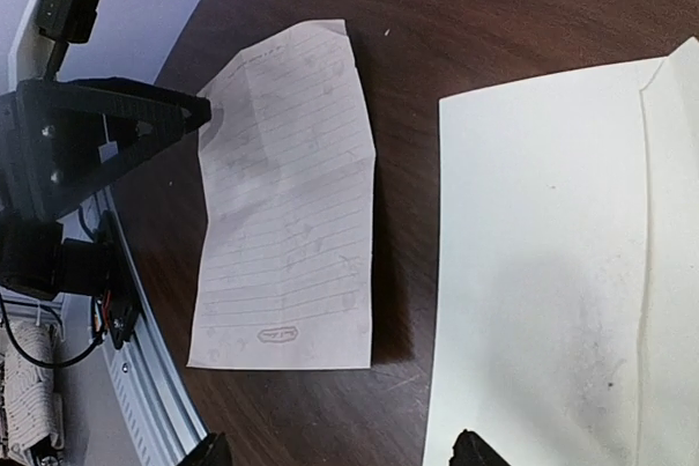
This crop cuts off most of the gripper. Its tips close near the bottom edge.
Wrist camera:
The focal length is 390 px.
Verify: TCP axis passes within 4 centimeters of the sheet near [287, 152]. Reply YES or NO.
NO
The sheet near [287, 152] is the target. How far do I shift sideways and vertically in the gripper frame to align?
left: 3.2 centimeters, up: 4.6 centimeters
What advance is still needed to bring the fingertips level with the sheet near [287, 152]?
17.8 centimeters
